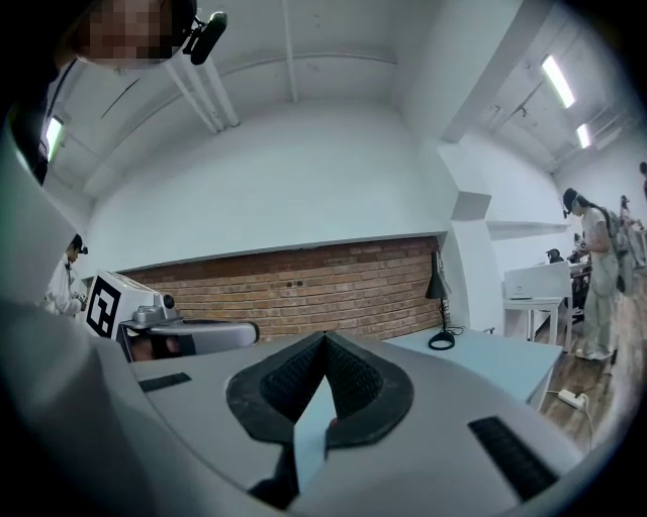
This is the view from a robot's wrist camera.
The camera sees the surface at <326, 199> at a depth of 967 mm.
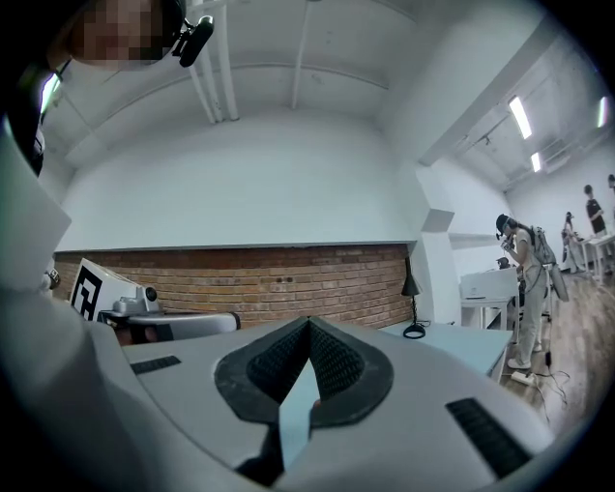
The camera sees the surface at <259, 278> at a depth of 977 mm.
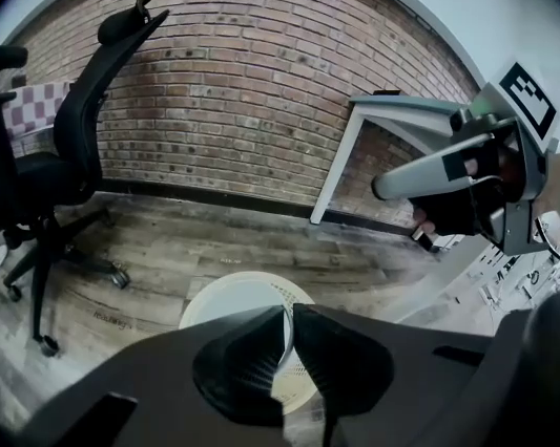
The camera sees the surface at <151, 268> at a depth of 530 mm.
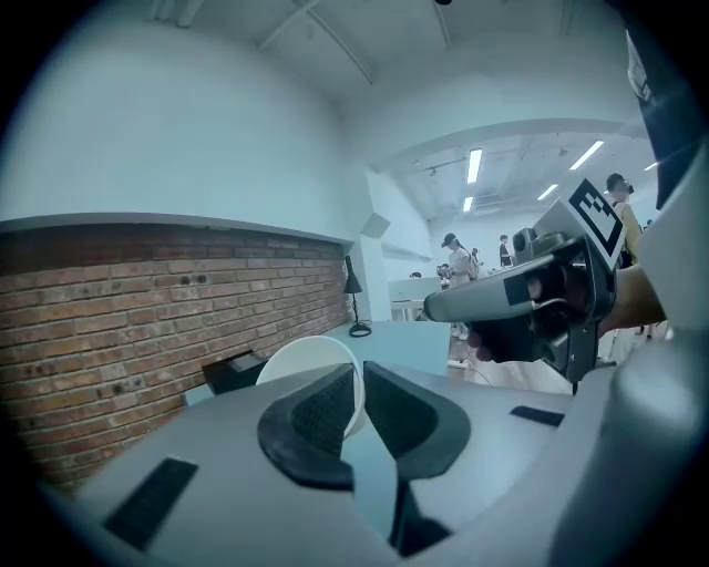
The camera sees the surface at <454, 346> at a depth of 2118 mm.
